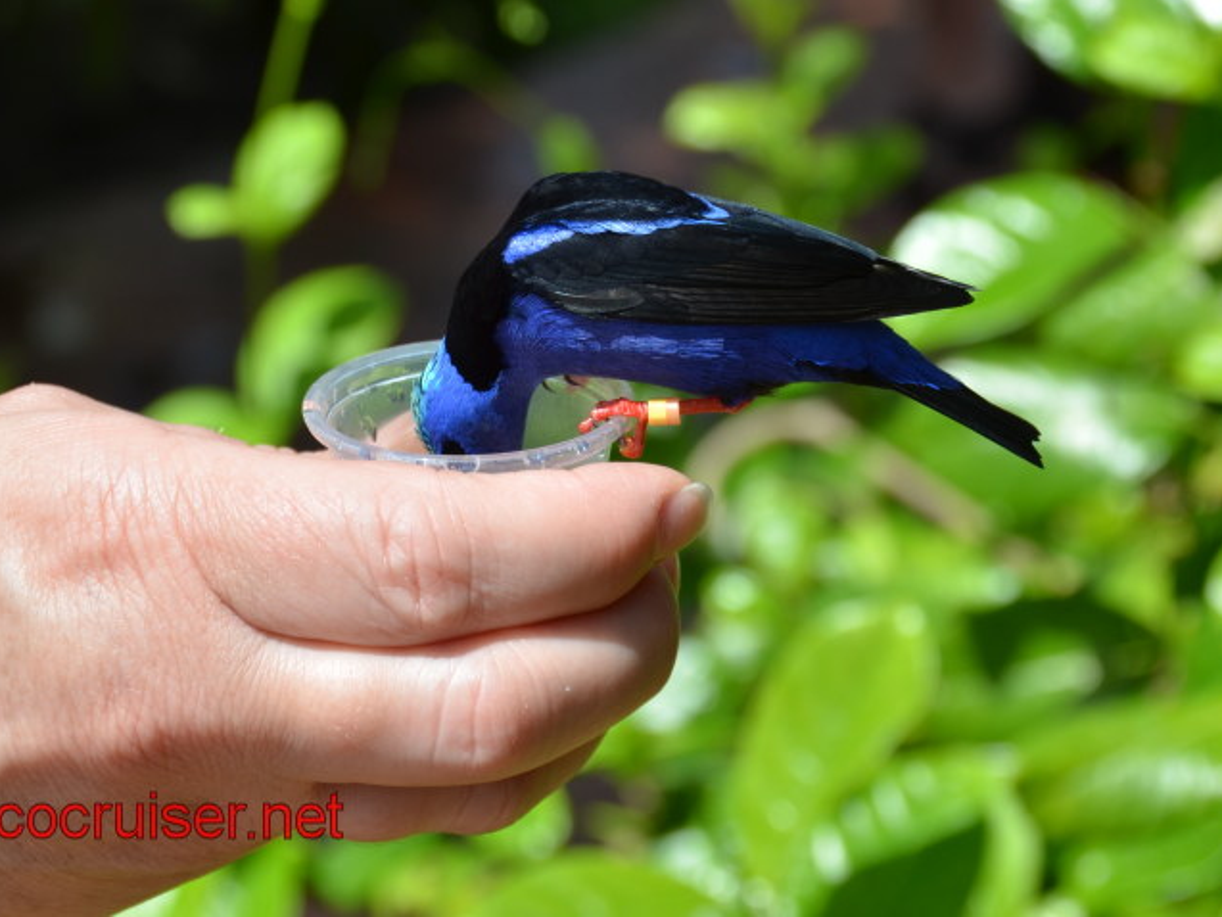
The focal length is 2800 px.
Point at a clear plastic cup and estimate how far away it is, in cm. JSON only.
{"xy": [390, 434], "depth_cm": 39.9}
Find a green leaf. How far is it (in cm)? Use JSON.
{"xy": [1069, 421], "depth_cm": 47.9}
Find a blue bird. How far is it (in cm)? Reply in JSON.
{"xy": [674, 315], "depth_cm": 35.3}
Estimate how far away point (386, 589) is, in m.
0.341
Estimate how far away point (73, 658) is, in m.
0.346
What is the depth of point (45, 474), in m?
0.349
